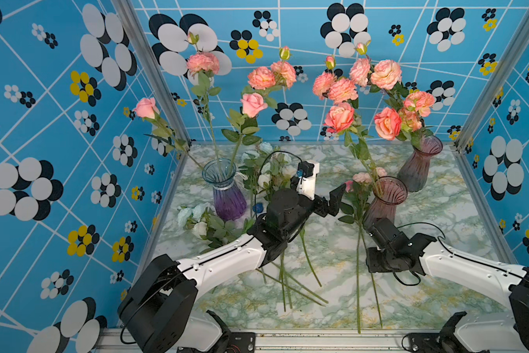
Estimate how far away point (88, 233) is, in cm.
72.2
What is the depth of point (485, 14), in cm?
86.3
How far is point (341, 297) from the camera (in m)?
0.838
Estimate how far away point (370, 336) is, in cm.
78.8
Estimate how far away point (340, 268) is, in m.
0.891
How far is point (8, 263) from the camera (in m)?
0.536
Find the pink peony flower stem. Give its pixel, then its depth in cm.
(386, 73), 73.9 cm
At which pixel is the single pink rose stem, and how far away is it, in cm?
(387, 121), 68.6 cm
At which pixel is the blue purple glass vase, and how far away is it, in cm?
(220, 173), 90.6 cm
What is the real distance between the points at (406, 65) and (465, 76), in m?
0.227
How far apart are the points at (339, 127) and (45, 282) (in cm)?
72.1
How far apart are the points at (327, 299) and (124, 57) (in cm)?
94.6
